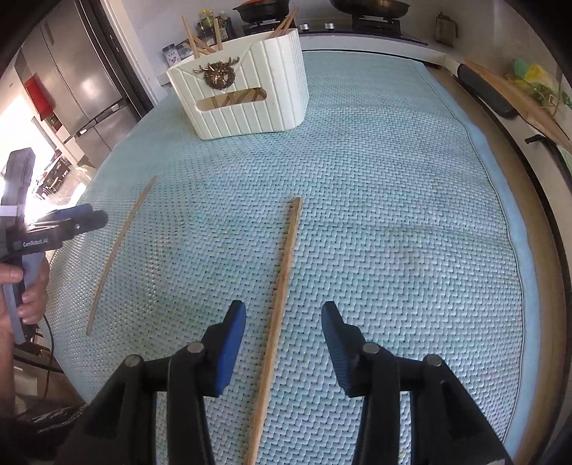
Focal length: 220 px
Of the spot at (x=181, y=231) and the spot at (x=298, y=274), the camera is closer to the spot at (x=298, y=274).
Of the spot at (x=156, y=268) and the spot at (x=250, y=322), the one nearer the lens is the spot at (x=250, y=322).
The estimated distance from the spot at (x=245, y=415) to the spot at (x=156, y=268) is 14.3 centimetres.
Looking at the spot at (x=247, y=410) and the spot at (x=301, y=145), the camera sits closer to the spot at (x=247, y=410).
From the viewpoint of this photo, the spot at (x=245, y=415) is 10.9 centimetres away.
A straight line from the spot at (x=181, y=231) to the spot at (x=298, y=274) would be 11.8 centimetres long.
